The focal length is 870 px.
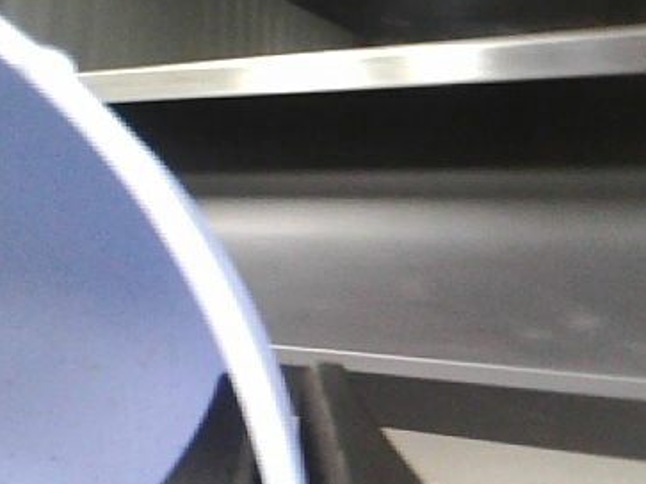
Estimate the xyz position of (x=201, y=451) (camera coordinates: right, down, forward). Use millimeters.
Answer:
(-13, 21, 91)

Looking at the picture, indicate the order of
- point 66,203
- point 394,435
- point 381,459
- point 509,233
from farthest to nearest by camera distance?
point 394,435, point 509,233, point 66,203, point 381,459

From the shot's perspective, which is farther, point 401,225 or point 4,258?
point 401,225

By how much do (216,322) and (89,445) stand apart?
79 millimetres

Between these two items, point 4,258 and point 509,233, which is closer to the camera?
point 4,258

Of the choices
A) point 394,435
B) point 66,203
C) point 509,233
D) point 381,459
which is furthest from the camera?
point 394,435

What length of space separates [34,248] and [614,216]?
231 millimetres

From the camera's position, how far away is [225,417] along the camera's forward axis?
0.322ft

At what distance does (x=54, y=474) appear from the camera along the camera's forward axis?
0.162 meters

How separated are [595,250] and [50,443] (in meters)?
0.222

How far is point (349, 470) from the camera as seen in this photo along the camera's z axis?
87 millimetres

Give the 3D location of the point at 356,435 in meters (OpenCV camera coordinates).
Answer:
(0.004, 0.020, 0.094)

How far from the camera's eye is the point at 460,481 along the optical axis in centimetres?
36.9

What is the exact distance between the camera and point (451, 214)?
0.351m

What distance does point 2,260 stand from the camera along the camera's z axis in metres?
0.166

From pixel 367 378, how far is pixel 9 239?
0.654 feet

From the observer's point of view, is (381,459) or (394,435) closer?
(381,459)

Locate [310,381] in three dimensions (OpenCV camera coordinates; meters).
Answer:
(-0.002, 0.017, 0.109)

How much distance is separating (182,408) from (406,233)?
0.209m

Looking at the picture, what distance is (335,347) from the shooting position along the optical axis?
34.4 centimetres

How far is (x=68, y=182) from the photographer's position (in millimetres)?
154

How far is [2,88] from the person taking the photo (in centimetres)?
13.9

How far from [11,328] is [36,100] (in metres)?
0.051
